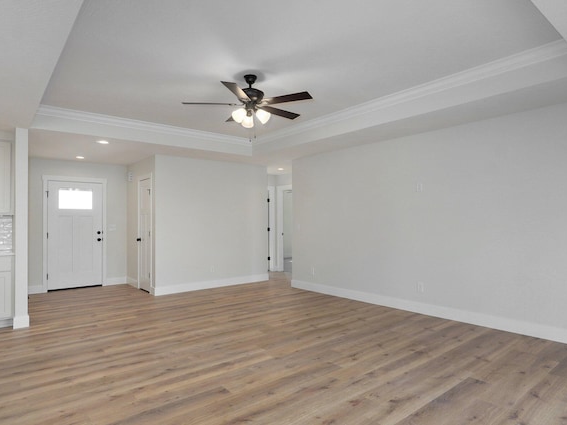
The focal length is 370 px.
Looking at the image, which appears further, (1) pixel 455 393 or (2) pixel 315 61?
(2) pixel 315 61

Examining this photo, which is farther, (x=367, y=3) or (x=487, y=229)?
(x=487, y=229)

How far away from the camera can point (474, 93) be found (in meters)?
3.72

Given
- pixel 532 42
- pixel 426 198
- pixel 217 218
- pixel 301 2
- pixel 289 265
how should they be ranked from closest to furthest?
1. pixel 301 2
2. pixel 532 42
3. pixel 426 198
4. pixel 217 218
5. pixel 289 265

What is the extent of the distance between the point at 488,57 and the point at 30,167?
735cm

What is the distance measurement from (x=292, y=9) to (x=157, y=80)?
6.07 ft

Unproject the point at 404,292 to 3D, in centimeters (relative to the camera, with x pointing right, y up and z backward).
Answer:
(173, -114, -525)

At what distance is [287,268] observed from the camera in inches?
384

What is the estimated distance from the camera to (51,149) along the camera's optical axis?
5950mm

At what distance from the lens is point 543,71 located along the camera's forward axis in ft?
10.7

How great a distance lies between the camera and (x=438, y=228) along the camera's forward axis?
489cm

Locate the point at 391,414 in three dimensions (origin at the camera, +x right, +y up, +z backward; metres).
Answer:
(0.71, -1.34, -2.43)

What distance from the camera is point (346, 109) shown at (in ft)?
15.9

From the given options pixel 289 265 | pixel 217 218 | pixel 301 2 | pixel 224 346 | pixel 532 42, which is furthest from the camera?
pixel 289 265

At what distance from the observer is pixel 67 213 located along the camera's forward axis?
7092mm

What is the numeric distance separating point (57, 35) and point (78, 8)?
422 millimetres

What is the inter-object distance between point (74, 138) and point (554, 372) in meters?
6.12

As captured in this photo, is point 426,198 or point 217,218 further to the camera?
point 217,218

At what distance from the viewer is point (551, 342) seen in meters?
3.82

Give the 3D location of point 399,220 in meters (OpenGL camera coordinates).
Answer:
(1.68, -0.12, -5.34)

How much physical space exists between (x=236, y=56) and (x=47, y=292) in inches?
236

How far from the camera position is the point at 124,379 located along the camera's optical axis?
9.83 ft

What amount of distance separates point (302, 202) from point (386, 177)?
190 cm
